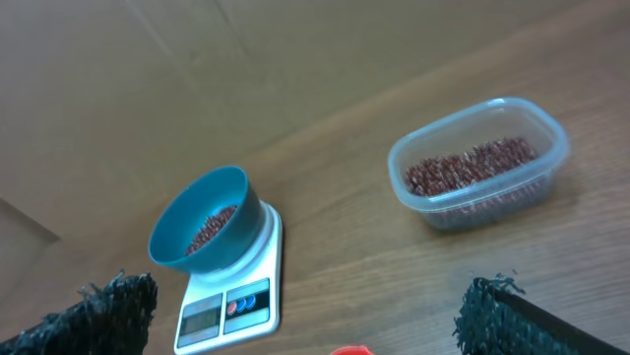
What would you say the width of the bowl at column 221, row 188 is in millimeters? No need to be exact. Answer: Just about 139 mm.
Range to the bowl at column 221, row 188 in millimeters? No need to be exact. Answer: 515 mm.
